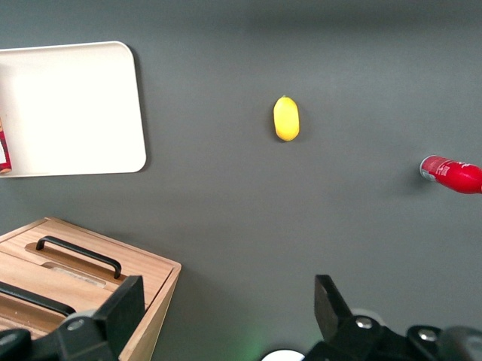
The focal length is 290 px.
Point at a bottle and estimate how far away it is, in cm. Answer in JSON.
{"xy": [461, 177], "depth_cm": 47.3}
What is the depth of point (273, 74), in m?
0.58
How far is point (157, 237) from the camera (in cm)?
66.8
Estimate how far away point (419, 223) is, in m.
0.62
